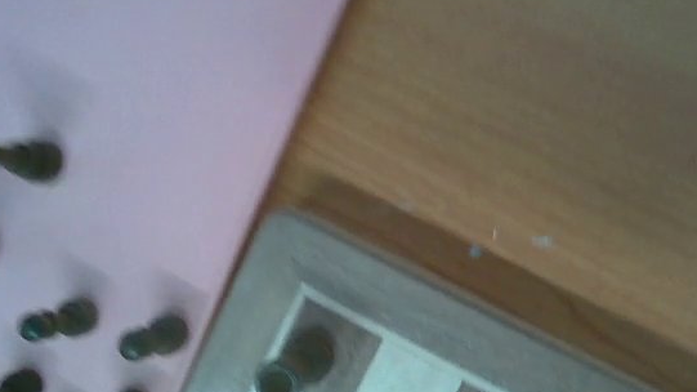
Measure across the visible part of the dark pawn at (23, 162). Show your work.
True size ≈ 1.3 cm
Endpoints: (23, 178), (24, 143)
Size in pixels = √((24 − 23)² + (178 − 143)²) = 35 px
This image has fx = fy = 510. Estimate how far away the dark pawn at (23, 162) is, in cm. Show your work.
Distance = focal length × true size ÷ size in pixels = 510 × 1.3 ÷ 35 = 18.9 cm
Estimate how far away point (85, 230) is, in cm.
20.5
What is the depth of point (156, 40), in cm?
19.7
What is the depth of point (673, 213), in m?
0.18
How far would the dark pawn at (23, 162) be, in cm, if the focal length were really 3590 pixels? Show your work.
Distance = focal length × true size ÷ size in pixels = 3590 × 1.3 ÷ 35 = 133.3 cm
